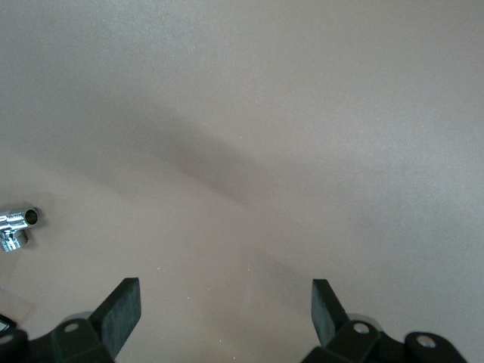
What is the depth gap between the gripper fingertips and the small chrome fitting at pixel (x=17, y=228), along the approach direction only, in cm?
roughly 10.2 centimeters
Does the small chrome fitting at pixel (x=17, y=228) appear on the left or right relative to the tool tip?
left
